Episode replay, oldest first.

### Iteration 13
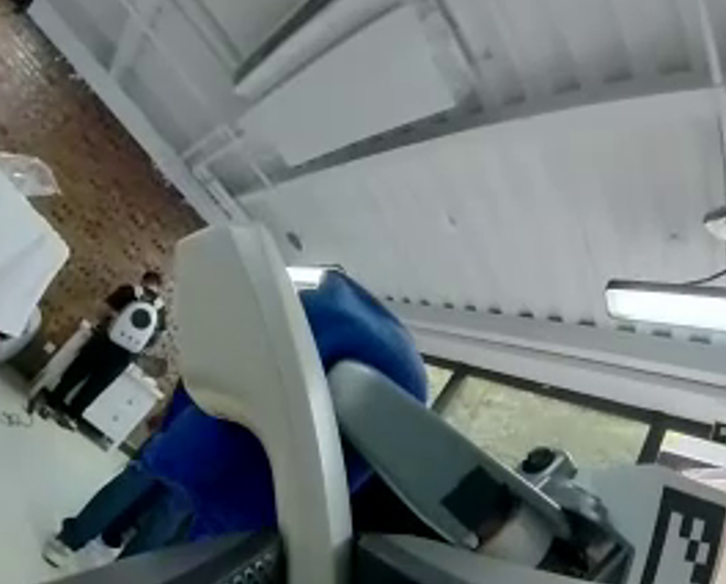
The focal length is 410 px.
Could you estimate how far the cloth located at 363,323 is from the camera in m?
0.17 meters.
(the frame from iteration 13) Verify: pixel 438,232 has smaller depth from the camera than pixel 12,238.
Nope.
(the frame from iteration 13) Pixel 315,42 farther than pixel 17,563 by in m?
0.84 meters.

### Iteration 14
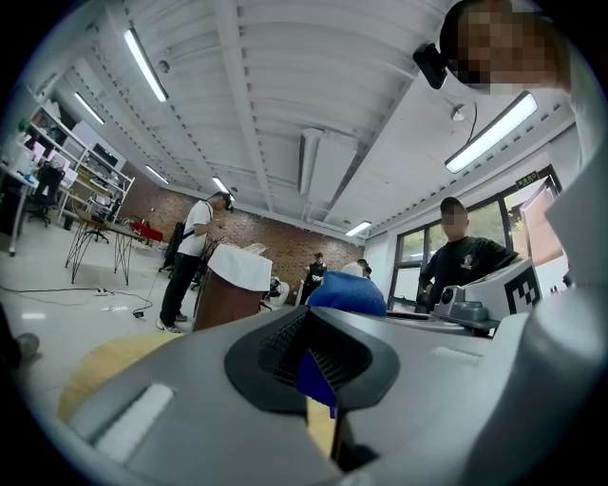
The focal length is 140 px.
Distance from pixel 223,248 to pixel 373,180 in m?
2.59 meters.
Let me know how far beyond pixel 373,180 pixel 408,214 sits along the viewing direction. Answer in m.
0.36 meters.
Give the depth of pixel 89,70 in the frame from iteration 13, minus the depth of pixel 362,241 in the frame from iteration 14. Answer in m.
-1.26 meters.
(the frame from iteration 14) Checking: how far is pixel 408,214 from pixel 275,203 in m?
3.74 meters.
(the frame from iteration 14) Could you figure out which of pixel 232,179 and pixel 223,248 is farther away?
Pixel 232,179.
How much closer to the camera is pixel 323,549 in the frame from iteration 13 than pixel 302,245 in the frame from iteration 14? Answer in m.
4.43 meters.
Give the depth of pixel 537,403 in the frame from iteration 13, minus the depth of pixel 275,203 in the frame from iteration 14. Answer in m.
-1.54 meters.
